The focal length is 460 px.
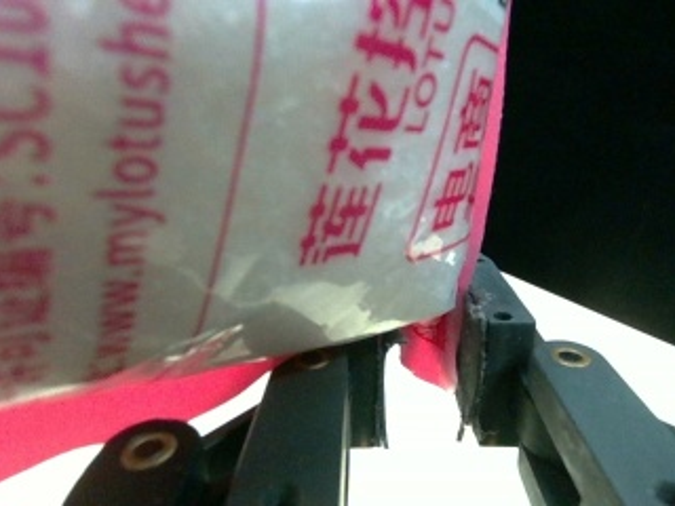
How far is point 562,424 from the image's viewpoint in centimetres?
6.1

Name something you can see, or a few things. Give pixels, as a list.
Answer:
- clear plastic bag [190, 178]

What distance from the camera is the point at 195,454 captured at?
0.057 m

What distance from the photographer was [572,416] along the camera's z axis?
0.192 ft

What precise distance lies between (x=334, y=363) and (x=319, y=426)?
1.4cm

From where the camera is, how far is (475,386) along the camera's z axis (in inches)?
3.06

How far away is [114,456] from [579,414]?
2.32 inches

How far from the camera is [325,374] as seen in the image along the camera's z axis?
0.222 feet

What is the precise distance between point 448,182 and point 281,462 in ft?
0.142

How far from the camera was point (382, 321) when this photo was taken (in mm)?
74

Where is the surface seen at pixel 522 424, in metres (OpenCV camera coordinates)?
(0.032, 0.030, 0.077)

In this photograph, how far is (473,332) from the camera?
0.078m

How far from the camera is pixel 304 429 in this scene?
57 mm

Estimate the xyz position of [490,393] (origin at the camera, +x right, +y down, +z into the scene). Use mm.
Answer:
(26, 24, 77)
